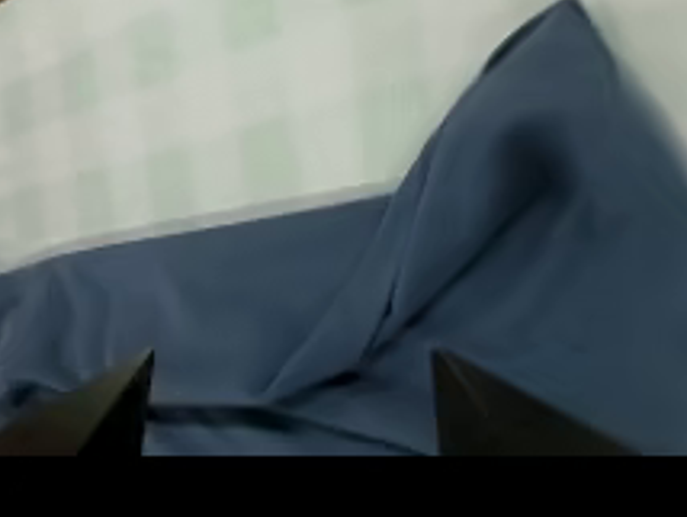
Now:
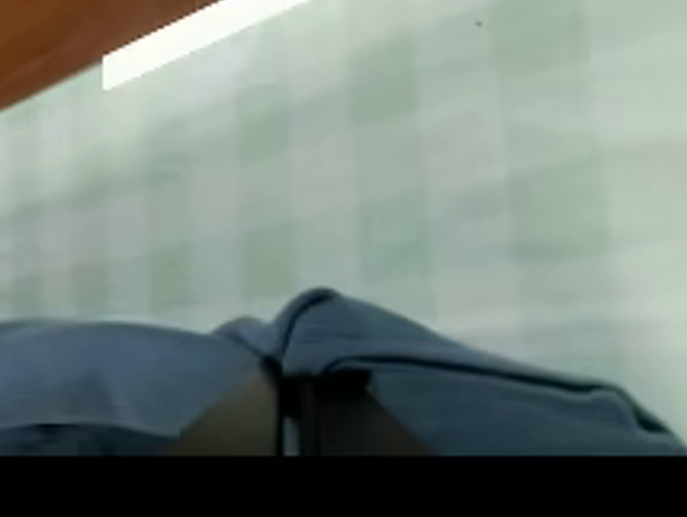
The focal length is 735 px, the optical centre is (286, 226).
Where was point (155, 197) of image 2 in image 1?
[149, 97]
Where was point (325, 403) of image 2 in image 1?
on the gripper
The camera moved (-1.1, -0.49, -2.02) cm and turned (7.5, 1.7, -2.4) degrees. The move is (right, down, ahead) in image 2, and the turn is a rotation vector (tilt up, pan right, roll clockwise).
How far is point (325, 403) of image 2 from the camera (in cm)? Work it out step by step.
Same point in image 1: it moves with the camera, so can't triangulate
Estimated depth ≈ 15.5 cm
